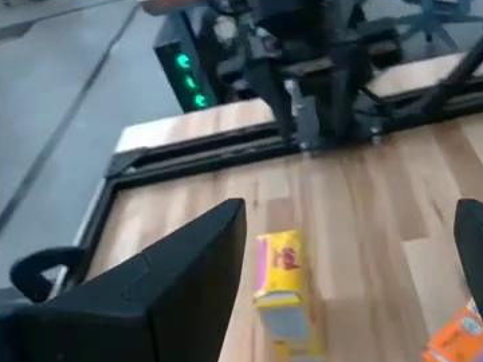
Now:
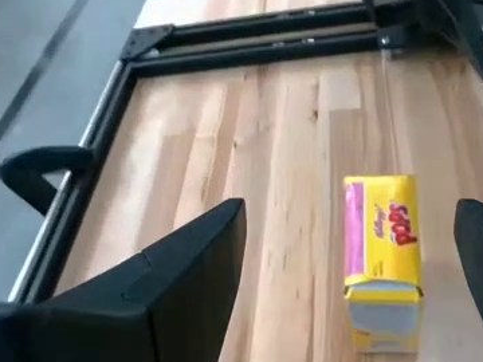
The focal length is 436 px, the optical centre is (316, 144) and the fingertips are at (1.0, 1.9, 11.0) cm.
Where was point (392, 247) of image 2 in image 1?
[282, 272]
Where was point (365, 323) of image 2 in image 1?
[275, 329]
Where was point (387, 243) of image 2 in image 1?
[280, 270]
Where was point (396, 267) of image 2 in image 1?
[285, 283]
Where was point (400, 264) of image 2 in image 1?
[287, 281]
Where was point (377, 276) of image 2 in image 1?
[273, 289]
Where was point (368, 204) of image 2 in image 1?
[270, 249]
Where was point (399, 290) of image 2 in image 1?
[288, 296]
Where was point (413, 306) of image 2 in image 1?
[298, 307]
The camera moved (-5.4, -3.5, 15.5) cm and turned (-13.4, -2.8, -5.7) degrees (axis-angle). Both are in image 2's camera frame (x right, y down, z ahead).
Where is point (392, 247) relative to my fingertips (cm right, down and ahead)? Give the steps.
Same point in image 1: (282, 272)
Lens distortion: small
With the camera's turn undone = (282, 272) rotated by (13.4, 2.8, 5.7) degrees = (297, 164)
Disparity in x = 297 - 392 = -95 px
Pixels from centre = 297 - 316 = -19 px
Depth = (focal length * move right - pixels from centre * move ahead) / disparity = (436 * (-5.4) - (-19) * 15.5) / (-95) = (-2354.4 - (-294.5)) / (-95) = -2059.9 / (-95) = 21.7 cm
Right of the camera = (x - centre x) * depth / focal length = (392 - 316) * 21.7 / 436 = 3.8 cm
Down from the camera = (y - centre y) * depth / focal length = (247 - 144) * 21.7 / 436 = 5.1 cm
From the fingertips = (right, down, depth) - fingertips = (3.8, 5.1, 21.7) - (1.0, 1.9, 11.0) = (2.8, 3.2, 10.7) cm
If I closed now, would that point be between the fingertips? no
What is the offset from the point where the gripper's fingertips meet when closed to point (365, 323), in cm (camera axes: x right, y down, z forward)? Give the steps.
Same point in image 1: (275, 329)
Lens distortion: small
With the camera's turn undone = (275, 329) rotated by (13.4, 2.8, 5.7) degrees = (286, 214)
Disparity in y = 214 - 323 = -109 px
Pixels from centre = 214 - 144 = 70 px
Depth = (focal length * move down - pixels from centre * move ahead) / disparity = (436 * (-3.5) - 70 * 15.5) / (-109) = (-1526 - 1085) / (-109) = -2611 / (-109) = 24.0 cm
Right of the camera = (x - centre x) * depth / focal length = (365 - 316) * 24.0 / 436 = 2.7 cm
Down from the camera = (y - centre y) * depth / focal length = (323 - 144) * 24.0 / 436 = 9.9 cm
From the fingertips = (right, down, depth) - fingertips = (2.7, 9.9, 24.0) - (1.0, 1.9, 11.0) = (1.7, 8.0, 13.0) cm
If I closed now, would that point be between the fingertips? no
